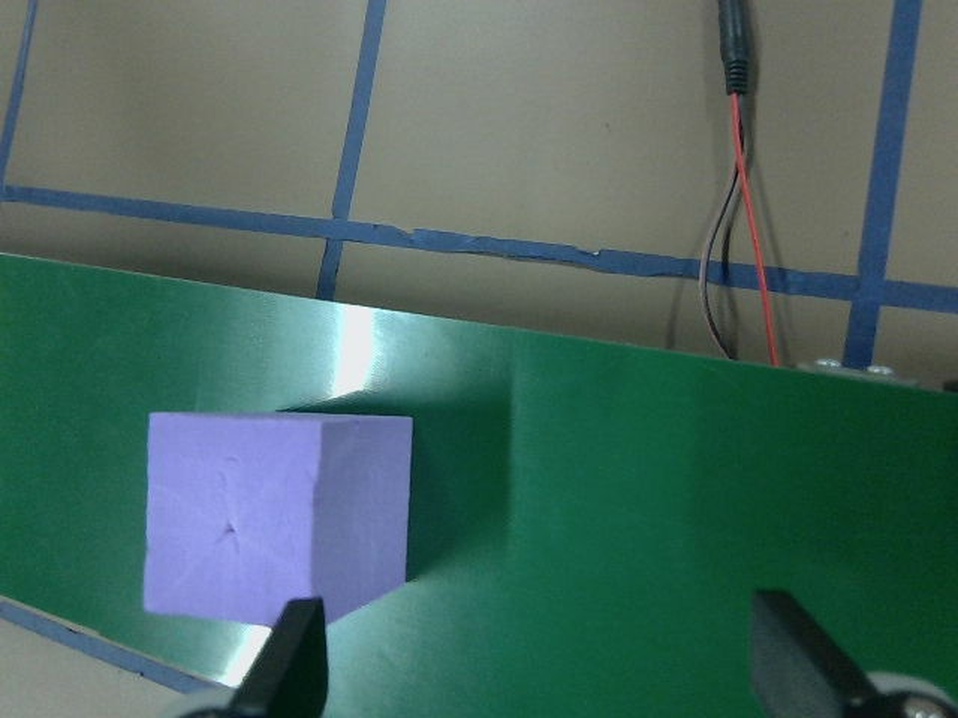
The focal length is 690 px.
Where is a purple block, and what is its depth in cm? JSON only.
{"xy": [277, 516], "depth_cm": 19.8}
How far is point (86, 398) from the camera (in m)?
0.286
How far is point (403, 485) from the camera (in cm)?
24.2
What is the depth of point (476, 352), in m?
0.243
